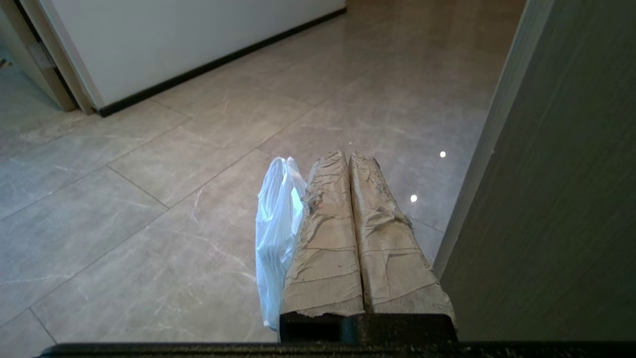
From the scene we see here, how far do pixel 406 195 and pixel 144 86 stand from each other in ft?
4.598

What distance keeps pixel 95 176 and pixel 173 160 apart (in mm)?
279

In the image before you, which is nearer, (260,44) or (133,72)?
(133,72)

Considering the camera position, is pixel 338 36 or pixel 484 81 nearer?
pixel 484 81

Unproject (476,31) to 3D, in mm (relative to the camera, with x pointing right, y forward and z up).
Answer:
(1190, 2388, 1118)

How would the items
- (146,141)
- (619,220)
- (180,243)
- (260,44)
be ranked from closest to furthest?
(619,220) < (180,243) < (146,141) < (260,44)

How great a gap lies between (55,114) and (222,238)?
126.8 centimetres

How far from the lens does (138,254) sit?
92.7cm

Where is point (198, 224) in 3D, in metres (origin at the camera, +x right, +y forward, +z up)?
(-0.373, 1.012, -0.138)

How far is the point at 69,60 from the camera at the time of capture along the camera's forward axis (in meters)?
1.375

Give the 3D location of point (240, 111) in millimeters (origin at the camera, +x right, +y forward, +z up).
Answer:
(-372, 1542, 329)

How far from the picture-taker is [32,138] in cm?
140.4

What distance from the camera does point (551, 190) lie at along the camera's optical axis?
25.9 cm

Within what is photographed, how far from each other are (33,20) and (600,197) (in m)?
1.837

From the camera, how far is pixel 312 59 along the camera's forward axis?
6.583 feet

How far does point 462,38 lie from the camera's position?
227.8 cm

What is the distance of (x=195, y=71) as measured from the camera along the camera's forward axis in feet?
5.996

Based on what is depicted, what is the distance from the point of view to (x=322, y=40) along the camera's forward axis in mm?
2279

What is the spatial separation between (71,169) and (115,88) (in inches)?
19.18

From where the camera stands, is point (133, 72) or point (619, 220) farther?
point (133, 72)

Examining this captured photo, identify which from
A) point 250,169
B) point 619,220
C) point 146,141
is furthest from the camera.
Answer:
point 146,141

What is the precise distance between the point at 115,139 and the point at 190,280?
867mm

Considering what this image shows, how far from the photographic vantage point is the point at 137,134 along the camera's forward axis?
140.8cm
